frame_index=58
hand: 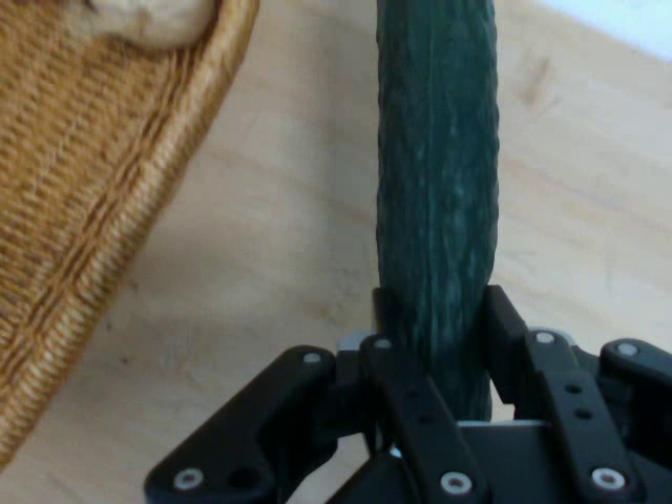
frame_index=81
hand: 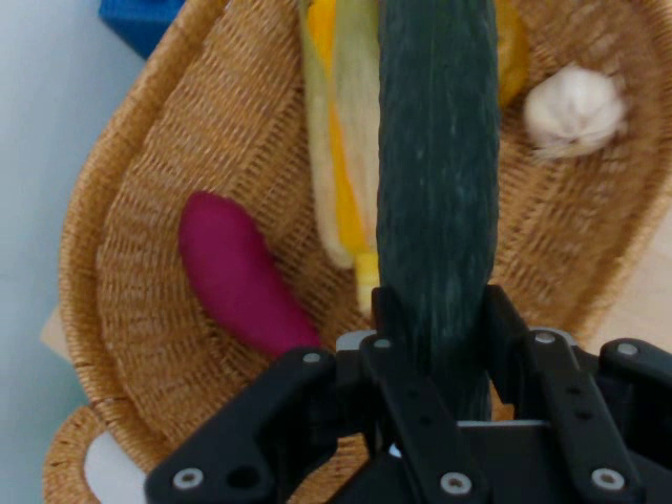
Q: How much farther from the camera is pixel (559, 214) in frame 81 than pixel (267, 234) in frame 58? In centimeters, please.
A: 8.8 cm
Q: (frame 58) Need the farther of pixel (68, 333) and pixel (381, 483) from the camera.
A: pixel (68, 333)
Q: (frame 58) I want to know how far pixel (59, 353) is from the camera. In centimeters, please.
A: approx. 18.8 cm
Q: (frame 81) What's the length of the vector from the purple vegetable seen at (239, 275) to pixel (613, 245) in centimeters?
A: approx. 18.9 cm
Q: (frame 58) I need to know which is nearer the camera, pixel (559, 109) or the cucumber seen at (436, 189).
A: the cucumber seen at (436, 189)
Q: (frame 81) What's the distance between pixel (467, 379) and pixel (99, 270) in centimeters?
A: approx. 23.3 cm
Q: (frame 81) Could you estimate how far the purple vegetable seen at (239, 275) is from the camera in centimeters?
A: approx. 34.5 cm
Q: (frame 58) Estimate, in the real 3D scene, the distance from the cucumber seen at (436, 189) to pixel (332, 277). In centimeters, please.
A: approx. 10.0 cm
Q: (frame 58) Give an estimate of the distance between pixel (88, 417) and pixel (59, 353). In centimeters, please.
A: approx. 8.2 cm
